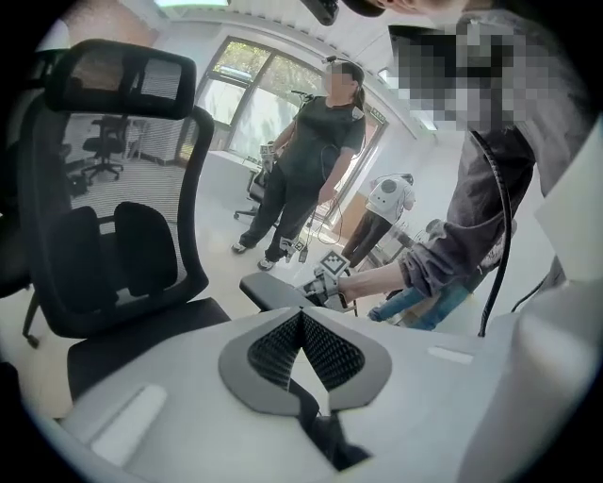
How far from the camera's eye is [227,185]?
70.73 inches

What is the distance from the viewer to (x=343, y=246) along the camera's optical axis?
265.5 cm

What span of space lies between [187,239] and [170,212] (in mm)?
80

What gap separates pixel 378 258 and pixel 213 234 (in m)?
2.581

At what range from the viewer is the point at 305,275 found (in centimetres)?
143.2

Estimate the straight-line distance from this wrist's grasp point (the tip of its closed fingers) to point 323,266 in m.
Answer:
0.242

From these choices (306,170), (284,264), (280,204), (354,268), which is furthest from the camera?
(354,268)

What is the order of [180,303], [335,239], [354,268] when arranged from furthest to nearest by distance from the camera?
[335,239] → [354,268] → [180,303]

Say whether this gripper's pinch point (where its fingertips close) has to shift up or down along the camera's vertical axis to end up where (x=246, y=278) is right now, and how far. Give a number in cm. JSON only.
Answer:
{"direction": "down", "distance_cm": 3.4}

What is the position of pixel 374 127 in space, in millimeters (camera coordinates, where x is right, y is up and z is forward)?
(1497, 2258, 2283)

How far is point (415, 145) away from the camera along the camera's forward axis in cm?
215.7

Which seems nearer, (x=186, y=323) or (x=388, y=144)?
(x=186, y=323)

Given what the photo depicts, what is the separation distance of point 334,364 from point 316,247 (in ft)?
6.696

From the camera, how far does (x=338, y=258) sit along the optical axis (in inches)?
14.08

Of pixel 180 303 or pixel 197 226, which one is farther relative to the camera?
pixel 197 226

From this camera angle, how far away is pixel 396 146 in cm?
226.9

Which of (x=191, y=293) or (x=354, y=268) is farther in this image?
(x=354, y=268)

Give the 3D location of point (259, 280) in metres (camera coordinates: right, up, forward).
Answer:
(-0.091, -0.093, 0.297)

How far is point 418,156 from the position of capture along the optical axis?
7.116 ft

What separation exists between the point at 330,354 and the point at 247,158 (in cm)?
291.0

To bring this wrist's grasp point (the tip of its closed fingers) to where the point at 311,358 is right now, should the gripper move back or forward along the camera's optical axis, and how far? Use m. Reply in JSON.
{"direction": "back", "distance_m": 0.023}

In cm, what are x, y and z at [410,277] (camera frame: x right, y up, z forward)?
(26.9, -9.8, 29.3)

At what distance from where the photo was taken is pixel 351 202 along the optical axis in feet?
9.308

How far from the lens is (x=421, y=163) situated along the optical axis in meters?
2.155

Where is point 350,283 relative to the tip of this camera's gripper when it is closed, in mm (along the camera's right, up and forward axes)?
(116, -62, 232)

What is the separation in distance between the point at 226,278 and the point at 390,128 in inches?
142.06

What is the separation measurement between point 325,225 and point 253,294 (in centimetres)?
301.3
